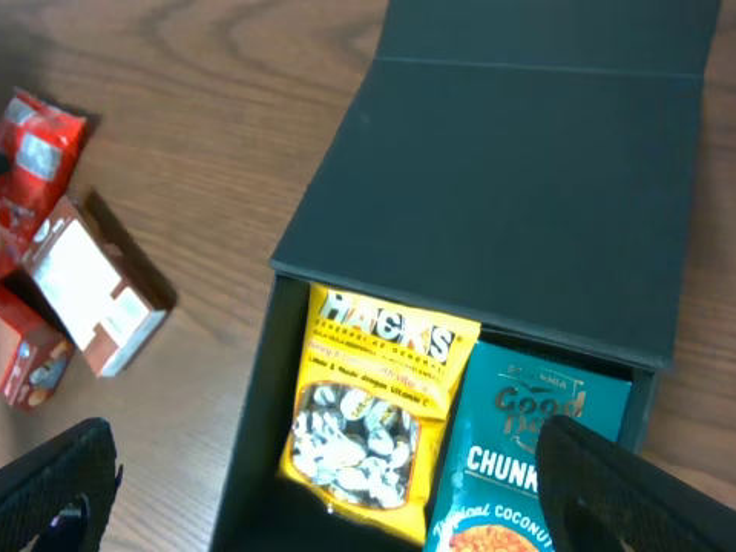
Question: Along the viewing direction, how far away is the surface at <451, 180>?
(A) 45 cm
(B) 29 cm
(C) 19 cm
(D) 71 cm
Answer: B

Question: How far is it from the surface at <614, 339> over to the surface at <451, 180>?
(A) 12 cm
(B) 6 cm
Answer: A

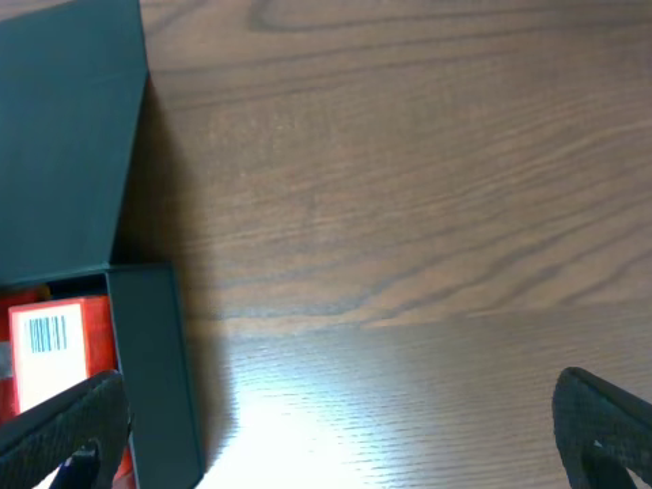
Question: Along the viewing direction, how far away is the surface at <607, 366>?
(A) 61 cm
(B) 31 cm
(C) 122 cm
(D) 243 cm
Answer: B

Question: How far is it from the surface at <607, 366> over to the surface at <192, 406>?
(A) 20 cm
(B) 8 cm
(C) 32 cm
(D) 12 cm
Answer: C

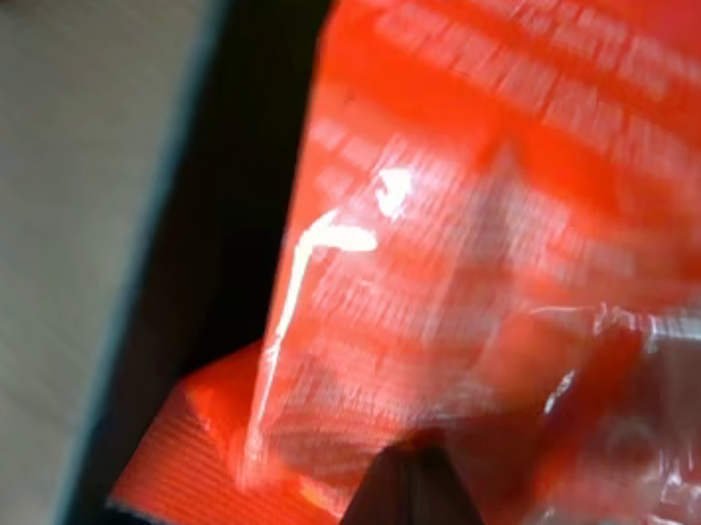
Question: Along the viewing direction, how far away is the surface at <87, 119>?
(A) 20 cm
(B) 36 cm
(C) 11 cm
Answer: A

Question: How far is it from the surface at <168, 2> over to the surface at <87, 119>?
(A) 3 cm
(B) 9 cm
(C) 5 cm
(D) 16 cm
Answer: C

